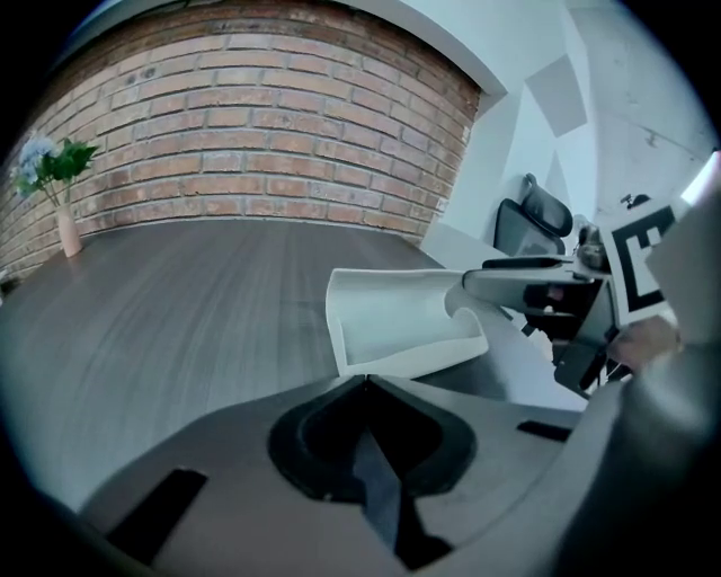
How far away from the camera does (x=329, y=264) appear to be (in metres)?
0.270

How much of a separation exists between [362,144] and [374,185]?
128mm

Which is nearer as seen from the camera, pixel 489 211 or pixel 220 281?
pixel 220 281

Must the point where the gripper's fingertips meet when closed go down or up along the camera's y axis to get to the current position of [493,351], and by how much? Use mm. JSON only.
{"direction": "down", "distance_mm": 25}

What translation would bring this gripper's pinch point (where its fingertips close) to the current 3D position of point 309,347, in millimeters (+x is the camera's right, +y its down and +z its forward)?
(-53, -4, 26)

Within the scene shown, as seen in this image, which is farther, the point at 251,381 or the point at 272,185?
the point at 272,185

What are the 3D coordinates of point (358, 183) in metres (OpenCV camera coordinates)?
(-0.012, -0.322, 0.467)

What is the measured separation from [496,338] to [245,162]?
2.107ft

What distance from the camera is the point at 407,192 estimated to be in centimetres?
53.6

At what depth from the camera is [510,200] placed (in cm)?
43.0

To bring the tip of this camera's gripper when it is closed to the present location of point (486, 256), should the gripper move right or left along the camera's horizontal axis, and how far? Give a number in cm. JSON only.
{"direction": "right", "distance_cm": 27.9}

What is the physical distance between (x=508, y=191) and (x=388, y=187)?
434 millimetres

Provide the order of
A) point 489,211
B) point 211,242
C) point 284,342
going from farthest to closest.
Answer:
1. point 489,211
2. point 211,242
3. point 284,342

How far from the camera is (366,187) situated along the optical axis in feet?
1.586

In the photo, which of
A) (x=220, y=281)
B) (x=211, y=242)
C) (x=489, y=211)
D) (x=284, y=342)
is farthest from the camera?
(x=489, y=211)

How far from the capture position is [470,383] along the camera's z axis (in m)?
0.134

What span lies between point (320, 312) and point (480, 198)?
0.656 m

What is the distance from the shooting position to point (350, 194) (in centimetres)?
48.0

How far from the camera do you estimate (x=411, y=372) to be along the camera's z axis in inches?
5.02

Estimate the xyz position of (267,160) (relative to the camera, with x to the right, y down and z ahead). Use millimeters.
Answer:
(-247, -334, 344)

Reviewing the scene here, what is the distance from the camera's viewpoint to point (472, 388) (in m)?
0.130

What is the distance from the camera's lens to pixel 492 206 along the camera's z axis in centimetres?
45.7

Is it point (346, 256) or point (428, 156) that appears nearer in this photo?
point (346, 256)

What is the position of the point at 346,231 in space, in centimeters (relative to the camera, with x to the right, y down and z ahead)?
(-4.6, -16.3, 46.4)

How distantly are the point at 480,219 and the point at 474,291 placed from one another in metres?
0.536

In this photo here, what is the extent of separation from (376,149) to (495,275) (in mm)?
509

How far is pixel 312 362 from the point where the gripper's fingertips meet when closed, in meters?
0.050
